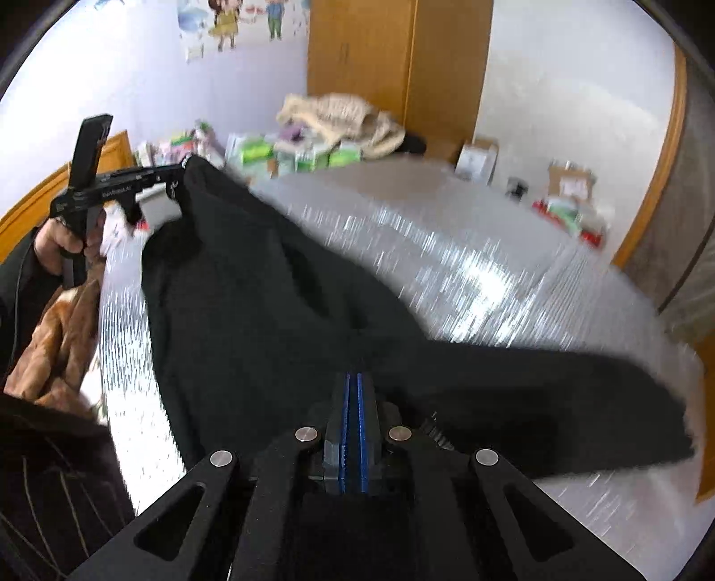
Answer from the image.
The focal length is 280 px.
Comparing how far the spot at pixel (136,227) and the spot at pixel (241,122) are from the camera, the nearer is the spot at pixel (136,227).
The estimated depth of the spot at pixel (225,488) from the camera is five centimetres.
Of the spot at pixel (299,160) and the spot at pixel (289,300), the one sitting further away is the spot at pixel (299,160).
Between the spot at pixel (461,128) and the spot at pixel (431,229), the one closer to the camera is the spot at pixel (431,229).
